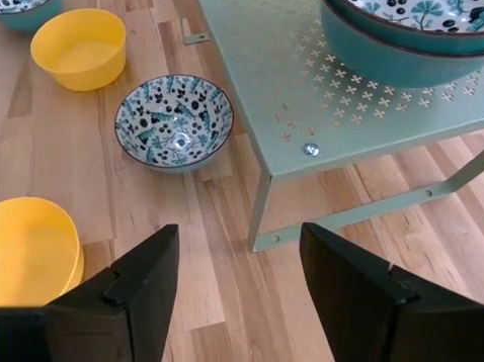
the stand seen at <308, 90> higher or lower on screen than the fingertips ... higher
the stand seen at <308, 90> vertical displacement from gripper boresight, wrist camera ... 3.5 cm up
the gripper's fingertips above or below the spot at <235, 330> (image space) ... above
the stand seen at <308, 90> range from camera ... 22.0 cm
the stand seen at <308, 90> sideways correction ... 5.4 cm to the right
